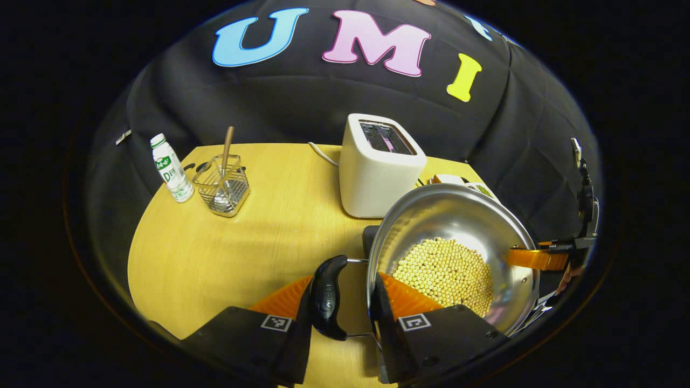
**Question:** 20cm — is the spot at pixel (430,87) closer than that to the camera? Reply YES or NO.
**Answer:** NO

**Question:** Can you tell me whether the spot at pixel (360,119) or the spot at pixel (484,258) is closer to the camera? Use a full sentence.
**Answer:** Of the spot at pixel (360,119) and the spot at pixel (484,258), the shallower in depth is the spot at pixel (484,258).

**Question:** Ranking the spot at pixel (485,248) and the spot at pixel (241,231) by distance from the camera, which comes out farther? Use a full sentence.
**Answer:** Of the two, the spot at pixel (485,248) and the spot at pixel (241,231), the farther is the spot at pixel (241,231).

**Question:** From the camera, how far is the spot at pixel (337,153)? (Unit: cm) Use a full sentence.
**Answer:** Looking through the camera, the spot at pixel (337,153) is about 49.6cm away.

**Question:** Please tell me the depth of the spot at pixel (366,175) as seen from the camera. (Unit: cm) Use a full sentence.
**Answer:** Relative to the camera, the spot at pixel (366,175) sits at a depth of 25.3cm.

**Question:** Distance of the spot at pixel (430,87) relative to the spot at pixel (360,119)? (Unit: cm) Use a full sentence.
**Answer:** The straight-line distance between the spot at pixel (360,119) and the spot at pixel (430,87) is 42.7cm.

